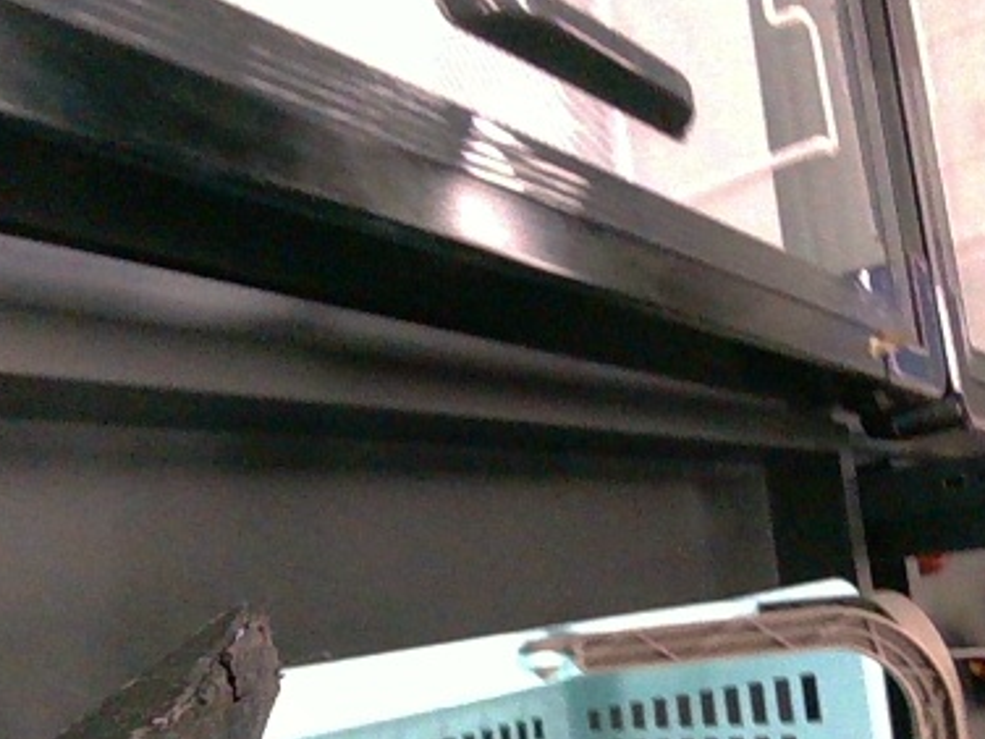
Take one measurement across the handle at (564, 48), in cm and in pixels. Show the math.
Actual span ≈ 2.9 cm
Endpoints: (552, 73), (584, 13)
Apparent span = √((584 − 552)² + (73 − 13)²) = 68 px
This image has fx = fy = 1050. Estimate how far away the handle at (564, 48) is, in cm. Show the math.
Distance = focal length × actual span ÷ apparent span = 1050 × 2.9 ÷ 68 = 44.8 cm
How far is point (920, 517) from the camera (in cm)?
83.8
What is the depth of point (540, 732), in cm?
60.8
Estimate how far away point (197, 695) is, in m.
0.086
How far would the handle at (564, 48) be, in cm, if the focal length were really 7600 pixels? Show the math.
Distance = focal length × actual span ÷ apparent span = 7600 × 2.9 ÷ 68 = 324.1 cm
